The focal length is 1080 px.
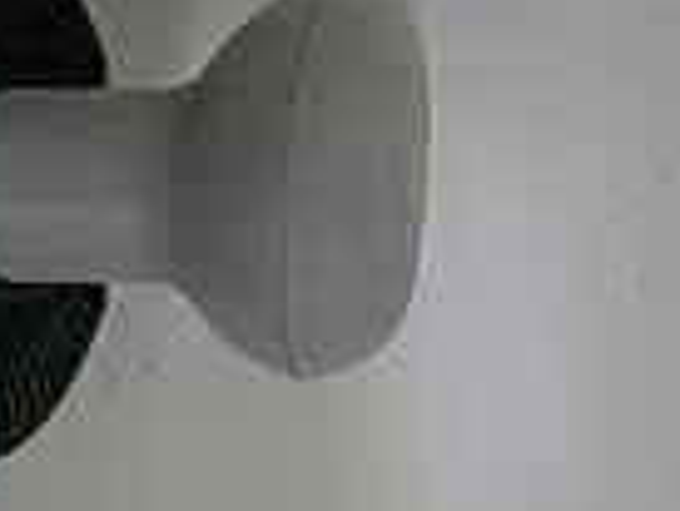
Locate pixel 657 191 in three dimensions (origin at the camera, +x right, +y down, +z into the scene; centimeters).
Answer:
(10.3, -2.1, 34.0)

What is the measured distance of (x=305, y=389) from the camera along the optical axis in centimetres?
30.2

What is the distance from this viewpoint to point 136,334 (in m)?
0.28

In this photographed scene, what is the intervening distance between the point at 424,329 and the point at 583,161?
2.80 inches

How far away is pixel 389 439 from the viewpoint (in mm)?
320

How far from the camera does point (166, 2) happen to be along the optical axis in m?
0.25

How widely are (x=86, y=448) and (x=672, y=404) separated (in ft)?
0.66

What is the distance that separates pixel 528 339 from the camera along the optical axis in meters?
0.33

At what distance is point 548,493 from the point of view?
358 mm

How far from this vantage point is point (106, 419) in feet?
0.91

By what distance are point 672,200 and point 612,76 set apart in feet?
0.17

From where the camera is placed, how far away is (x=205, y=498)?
0.30 metres

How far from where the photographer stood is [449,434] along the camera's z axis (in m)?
0.33

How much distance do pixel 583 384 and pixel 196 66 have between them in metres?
0.17

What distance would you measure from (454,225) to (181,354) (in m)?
0.08

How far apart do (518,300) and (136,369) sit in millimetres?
117

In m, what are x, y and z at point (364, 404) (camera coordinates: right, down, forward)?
(0.008, 0.042, 0.313)

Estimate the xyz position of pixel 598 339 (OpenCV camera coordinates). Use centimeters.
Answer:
(8.4, 2.7, 34.7)
